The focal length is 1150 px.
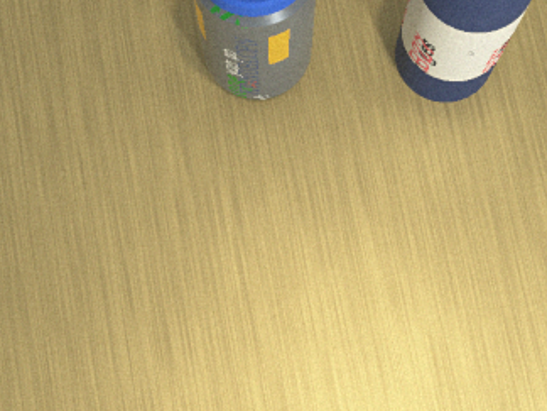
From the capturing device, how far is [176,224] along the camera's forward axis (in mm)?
677

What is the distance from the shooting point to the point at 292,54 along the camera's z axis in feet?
2.076

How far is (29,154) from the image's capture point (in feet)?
2.252

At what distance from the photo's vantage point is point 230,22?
57.3cm

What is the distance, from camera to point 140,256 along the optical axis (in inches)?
26.49

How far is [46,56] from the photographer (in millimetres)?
700

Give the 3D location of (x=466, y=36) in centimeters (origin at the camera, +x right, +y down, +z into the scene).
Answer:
(9.8, -8.6, 58.5)

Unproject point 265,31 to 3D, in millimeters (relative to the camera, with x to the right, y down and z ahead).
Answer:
(-4, -88, 580)

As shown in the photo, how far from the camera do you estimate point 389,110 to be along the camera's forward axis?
691 mm

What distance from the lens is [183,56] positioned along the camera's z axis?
0.699 meters

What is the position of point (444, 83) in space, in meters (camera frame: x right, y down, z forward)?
(0.098, -0.070, 0.659)

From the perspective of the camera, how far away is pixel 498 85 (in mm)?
695
